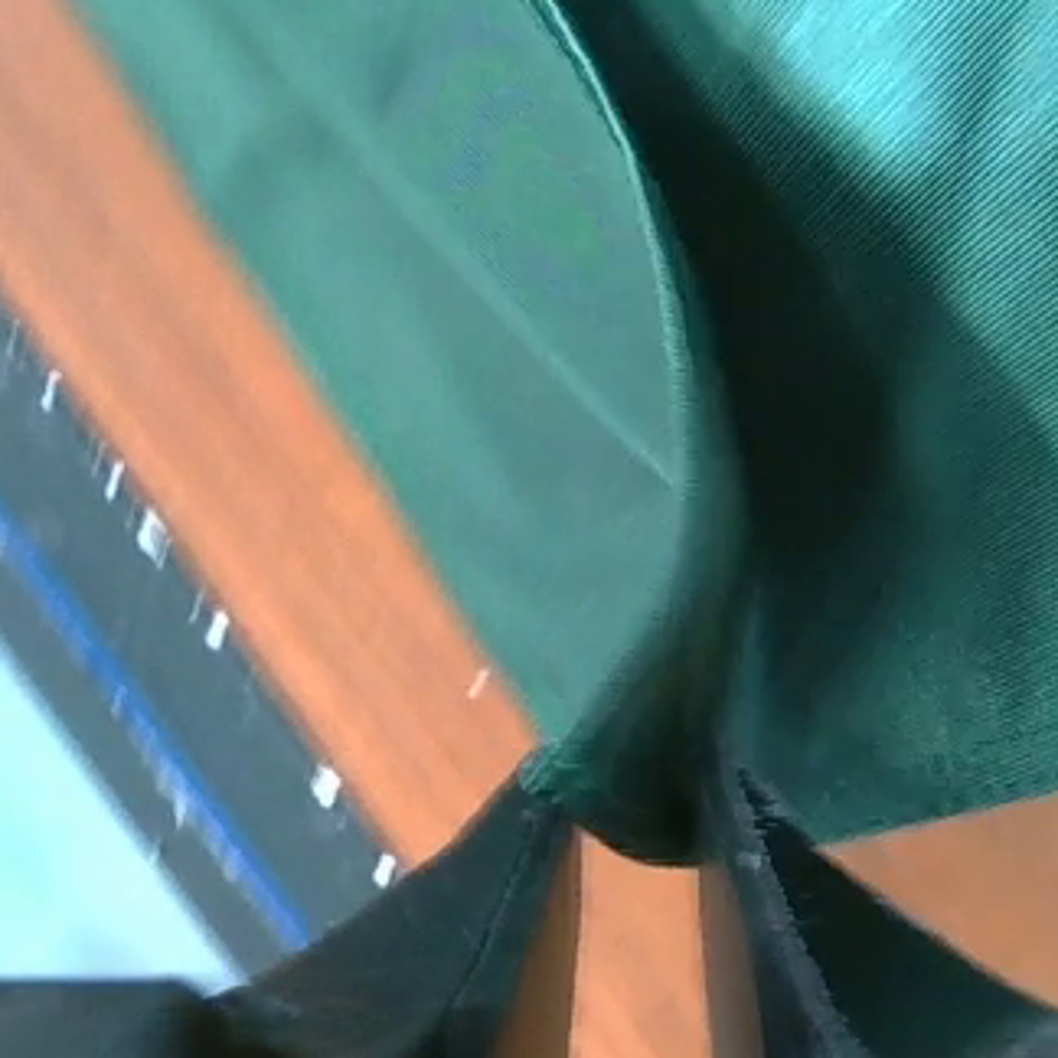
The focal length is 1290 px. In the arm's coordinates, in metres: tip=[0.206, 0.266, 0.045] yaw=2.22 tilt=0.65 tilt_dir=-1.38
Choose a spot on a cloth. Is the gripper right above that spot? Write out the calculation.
Cloth: at (964, 308)
Where the gripper would land: (742, 665)
Gap right in the image ≈ 0.020 m
Gap up in the image ≈ 0.049 m
Image right, in the arm's axes = (cos(yaw), sin(yaw)) = (cos(2.22), sin(2.22)) = (-0.605, 0.797)
Image up, in the arm's axes = (-sin(yaw), cos(yaw)) = (-0.797, -0.605)
Move = gap right * image right + gap up * image up = 0.020 * (-0.605, 0.797) + 0.049 * (-0.797, -0.605) = (-0.051, -0.014) m
Goal = tip + move = (0.206, 0.266) + (-0.051, -0.014) = (0.155, 0.252) m
Length of the move = sqrt((-0.051)^2 + (-0.014)^2) = 0.053 m
Lined up (within 0.02 m)? 0.053 >= 0.02, so no
